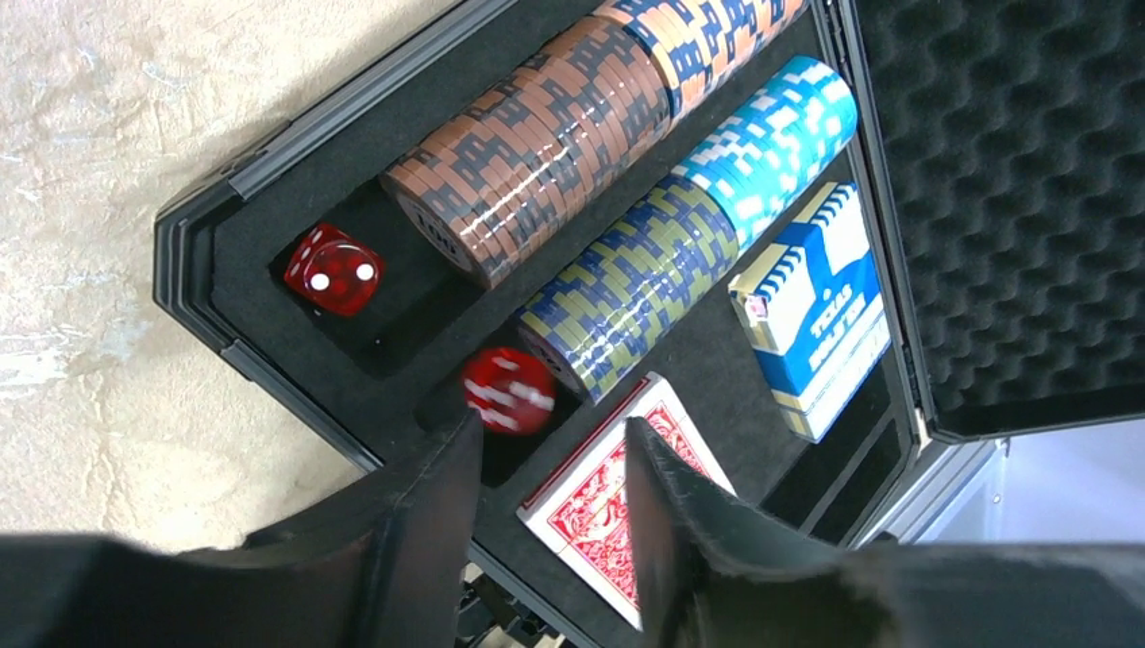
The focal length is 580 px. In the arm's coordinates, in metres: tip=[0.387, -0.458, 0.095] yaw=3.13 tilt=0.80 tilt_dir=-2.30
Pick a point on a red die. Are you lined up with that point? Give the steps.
Red die: pixel (335, 269)
Spot straight below the gripper: (504, 390)
Gap right in the picture ≈ -0.041 m
Gap up in the picture ≈ 0.040 m
Picture right, in the arm's axes = (cos(yaw), sin(yaw)) = (cos(3.13), sin(3.13)) = (-1.000, 0.012)
Picture up, in the arm's axes = (-sin(yaw), cos(yaw)) = (-0.012, -1.000)
Move = gap right * picture right + gap up * picture up = -0.041 * (-1.000, 0.012) + 0.040 * (-0.012, -1.000) = (0.041, -0.040) m
New position = tip + move = (0.387, -0.458) + (0.041, -0.040) = (0.428, -0.498) m
Length of the move = sqrt(0.041^2 + (-0.040)^2) = 0.057 m
Lined up (within 0.02 m)? 0.057 >= 0.02, so no
